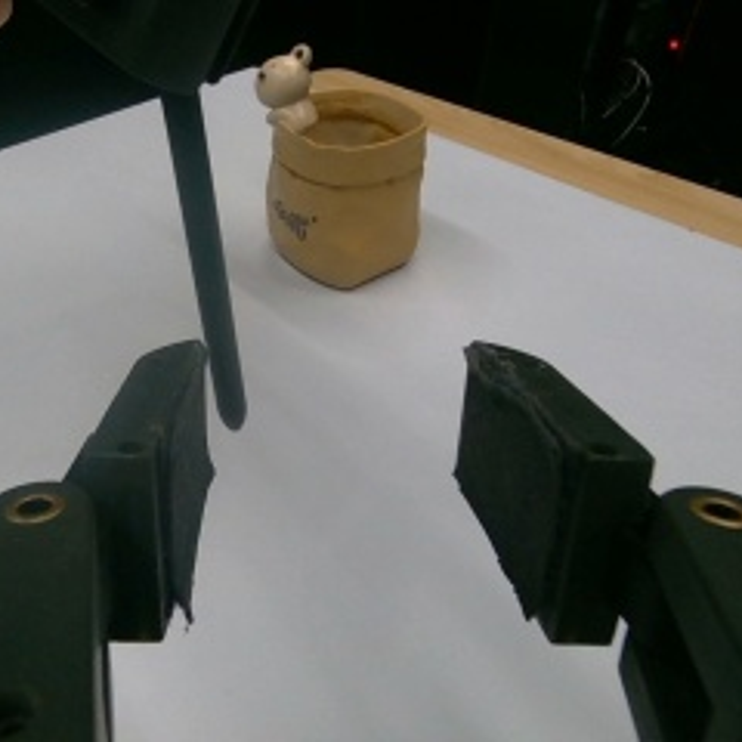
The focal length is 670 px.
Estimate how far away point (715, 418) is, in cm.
26.9
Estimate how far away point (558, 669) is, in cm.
19.8
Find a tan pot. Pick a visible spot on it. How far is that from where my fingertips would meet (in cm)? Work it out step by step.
Where the fingertips would meet: pixel (330, 410), depth ≈ 11.2 cm
Tan pot: pixel (344, 165), depth ≈ 30.0 cm
Forward = object depth - fingertip depth = 30.0 - 11.2 = 18.8 cm
Right of the fingertips ≈ 2.1 cm
Down from the fingertips ≈ -9.8 cm
Total distance = sqrt(forward^2 + right^2 + down^2) = sqrt(18.8^2 + 2.1^2 + (-9.8)^2) = 21.3 cm
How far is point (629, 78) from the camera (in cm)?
163.4
